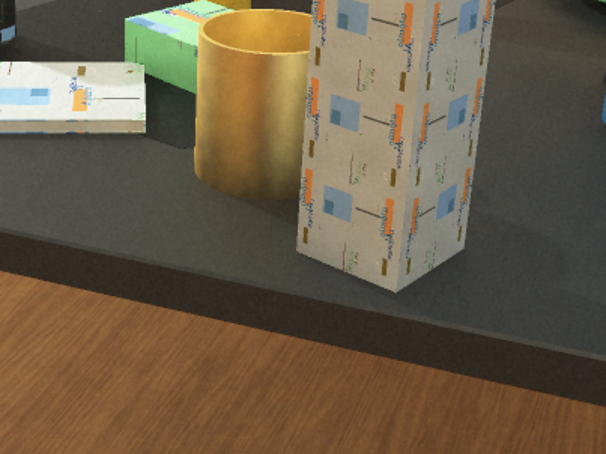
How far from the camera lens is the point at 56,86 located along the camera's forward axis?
907 mm

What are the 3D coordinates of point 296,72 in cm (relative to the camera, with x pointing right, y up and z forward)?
(-0.4, 9.2, 74.7)

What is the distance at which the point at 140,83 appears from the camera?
922mm

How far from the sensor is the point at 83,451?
6.234 feet

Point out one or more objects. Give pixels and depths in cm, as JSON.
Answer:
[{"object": "book", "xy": [24, 98], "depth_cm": 88.2}, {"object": "mug", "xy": [251, 102], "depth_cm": 75.3}]

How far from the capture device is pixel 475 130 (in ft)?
2.302

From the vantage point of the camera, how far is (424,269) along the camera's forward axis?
0.706 m

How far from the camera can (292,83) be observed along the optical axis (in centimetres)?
74.9

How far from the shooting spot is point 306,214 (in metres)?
0.708

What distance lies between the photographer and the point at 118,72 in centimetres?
93.9
